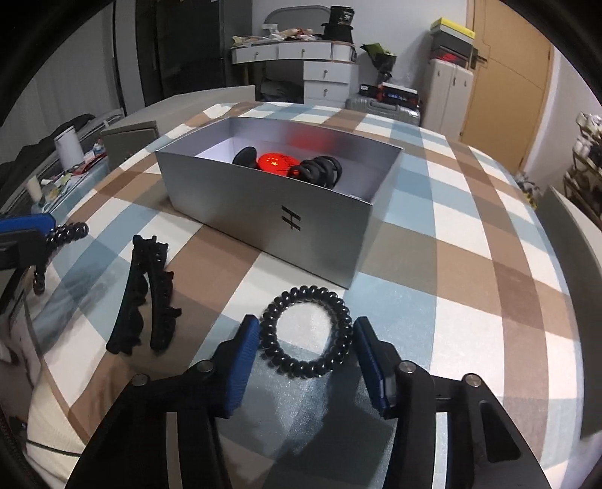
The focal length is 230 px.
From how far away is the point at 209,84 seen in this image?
56.69 inches

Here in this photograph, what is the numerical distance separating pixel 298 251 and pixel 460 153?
422mm

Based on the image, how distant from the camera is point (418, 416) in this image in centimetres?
4.9

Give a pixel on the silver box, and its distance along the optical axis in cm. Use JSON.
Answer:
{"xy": [263, 211], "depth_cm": 13.3}

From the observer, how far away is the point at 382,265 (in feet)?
0.521

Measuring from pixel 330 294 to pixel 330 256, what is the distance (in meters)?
0.022

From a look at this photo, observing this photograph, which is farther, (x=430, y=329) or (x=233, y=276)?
(x=233, y=276)

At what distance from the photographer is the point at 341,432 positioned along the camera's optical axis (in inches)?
3.51

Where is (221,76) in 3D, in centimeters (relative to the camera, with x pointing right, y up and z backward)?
(-71.4, 152.4, -135.9)

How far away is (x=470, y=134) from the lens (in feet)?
4.791

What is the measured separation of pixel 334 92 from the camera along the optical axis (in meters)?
1.320

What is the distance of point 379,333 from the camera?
0.125m

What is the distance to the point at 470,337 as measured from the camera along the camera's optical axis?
4.72 inches

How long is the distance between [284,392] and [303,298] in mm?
56

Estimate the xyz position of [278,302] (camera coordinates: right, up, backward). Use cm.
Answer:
(-1.7, -2.4, -12.9)

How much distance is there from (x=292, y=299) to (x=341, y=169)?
0.108 meters

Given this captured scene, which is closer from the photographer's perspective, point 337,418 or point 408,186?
point 337,418

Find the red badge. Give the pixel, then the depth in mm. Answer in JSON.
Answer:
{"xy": [277, 162], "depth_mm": 184}

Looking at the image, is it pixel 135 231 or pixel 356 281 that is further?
pixel 135 231
